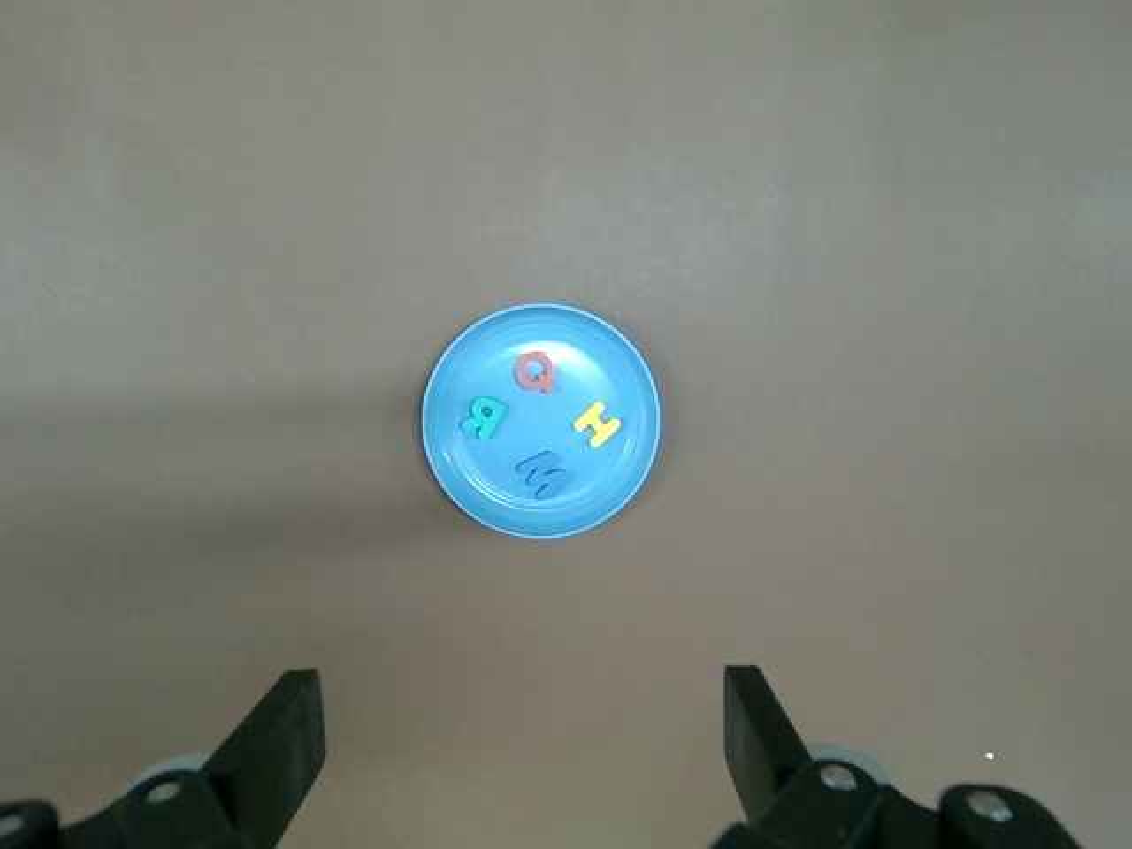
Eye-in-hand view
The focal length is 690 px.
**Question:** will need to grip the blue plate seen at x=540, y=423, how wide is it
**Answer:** about 19.7 cm

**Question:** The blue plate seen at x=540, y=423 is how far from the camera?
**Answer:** about 58.8 cm

